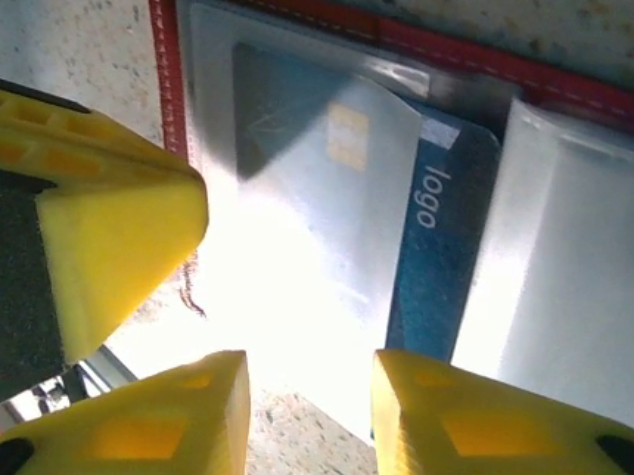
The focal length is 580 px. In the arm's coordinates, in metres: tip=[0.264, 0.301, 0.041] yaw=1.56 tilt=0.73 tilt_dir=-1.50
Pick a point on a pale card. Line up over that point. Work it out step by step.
Pale card: pixel (300, 217)
Spot straight below the gripper: (394, 300)
Error right in the picture ≈ -0.024 m
Error up in the picture ≈ 0.009 m
Picture right, in the arm's axes = (cos(yaw), sin(yaw)) = (cos(1.56), sin(1.56)) = (0.011, 1.000)
Picture up, in the arm's axes = (-sin(yaw), cos(yaw)) = (-1.000, 0.011)
Move = error right · picture right + error up · picture up = -0.024 · (0.011, 1.000) + 0.009 · (-1.000, 0.011) = (-0.009, -0.024) m
Target = tip + move = (0.264, 0.301) + (-0.009, -0.024) = (0.255, 0.277) m
Distance to move = √((-0.009)² + (-0.024)²) = 0.026 m
Lined up already (within 0.02 m)? 0.026 ≥ 0.02, so no
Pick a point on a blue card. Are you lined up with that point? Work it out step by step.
Blue card: pixel (435, 247)
Spot straight below the gripper: (394, 300)
Error right in the picture ≈ 0.007 m
Error up in the picture ≈ 0.016 m
Picture right, in the arm's axes = (cos(yaw), sin(yaw)) = (cos(1.56), sin(1.56)) = (0.011, 1.000)
Picture up, in the arm's axes = (-sin(yaw), cos(yaw)) = (-1.000, 0.011)
Move = error right · picture right + error up · picture up = 0.007 · (0.011, 1.000) + 0.016 · (-1.000, 0.011) = (-0.016, 0.007) m
Target = tip + move = (0.264, 0.301) + (-0.016, 0.007) = (0.248, 0.308) m
Distance to move = √((-0.016)² + 0.007²) = 0.017 m
Lined up (within 0.02 m)? 0.017 < 0.02, so yes
